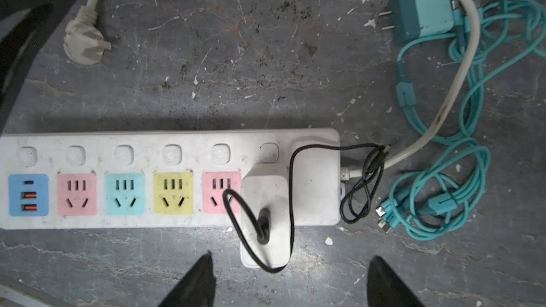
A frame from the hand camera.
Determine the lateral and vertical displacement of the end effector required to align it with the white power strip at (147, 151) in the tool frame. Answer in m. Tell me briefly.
Move the gripper 0.122 m left and 0.025 m down.
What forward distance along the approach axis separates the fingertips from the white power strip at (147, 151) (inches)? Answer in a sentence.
The approach-axis offset between the TCP and the white power strip at (147, 151) is 4.7 in.
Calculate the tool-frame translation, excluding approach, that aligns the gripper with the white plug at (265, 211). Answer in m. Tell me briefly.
The gripper should go 0.015 m left and 0.025 m down.
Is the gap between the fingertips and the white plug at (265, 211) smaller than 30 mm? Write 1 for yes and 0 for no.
0
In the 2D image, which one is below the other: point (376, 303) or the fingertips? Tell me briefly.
In the 2D image, point (376, 303) is below the fingertips.
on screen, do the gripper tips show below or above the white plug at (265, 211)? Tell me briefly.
The gripper tips appear below the white plug at (265, 211) in the picture.
